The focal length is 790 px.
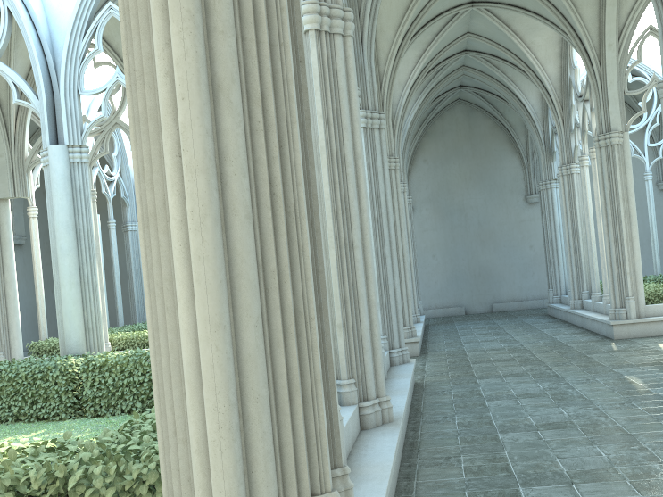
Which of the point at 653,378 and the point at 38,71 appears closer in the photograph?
the point at 653,378

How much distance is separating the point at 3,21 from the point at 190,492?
11.2 metres

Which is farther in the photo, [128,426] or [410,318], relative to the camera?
[410,318]

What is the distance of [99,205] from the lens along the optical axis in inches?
1195

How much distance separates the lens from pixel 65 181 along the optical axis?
12.0m

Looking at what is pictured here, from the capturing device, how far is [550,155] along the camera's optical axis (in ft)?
76.9

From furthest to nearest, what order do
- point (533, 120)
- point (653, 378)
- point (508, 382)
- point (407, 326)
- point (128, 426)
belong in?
point (533, 120) → point (407, 326) → point (508, 382) → point (653, 378) → point (128, 426)

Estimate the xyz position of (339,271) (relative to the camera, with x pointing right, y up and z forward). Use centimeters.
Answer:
(7, -20, 680)

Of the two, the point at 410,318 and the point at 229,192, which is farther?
the point at 410,318

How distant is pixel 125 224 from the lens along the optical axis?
82.1ft

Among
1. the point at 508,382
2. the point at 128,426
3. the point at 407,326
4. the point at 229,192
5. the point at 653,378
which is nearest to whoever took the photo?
the point at 229,192

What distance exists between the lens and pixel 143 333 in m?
17.3

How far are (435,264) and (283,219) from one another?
25797 millimetres

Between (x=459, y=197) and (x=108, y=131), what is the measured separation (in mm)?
14843

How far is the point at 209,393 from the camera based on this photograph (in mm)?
2968

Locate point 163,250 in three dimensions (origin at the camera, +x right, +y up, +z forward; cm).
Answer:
(-67, -1, 320)

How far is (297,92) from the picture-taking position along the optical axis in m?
3.64

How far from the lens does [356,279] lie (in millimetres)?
6932

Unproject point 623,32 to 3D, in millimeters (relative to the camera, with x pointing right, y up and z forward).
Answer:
(5701, 4218, 15382)

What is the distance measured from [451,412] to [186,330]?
654 cm

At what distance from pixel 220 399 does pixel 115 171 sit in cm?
2234

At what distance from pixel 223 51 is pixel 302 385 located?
1.35 m

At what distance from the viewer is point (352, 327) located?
682 cm
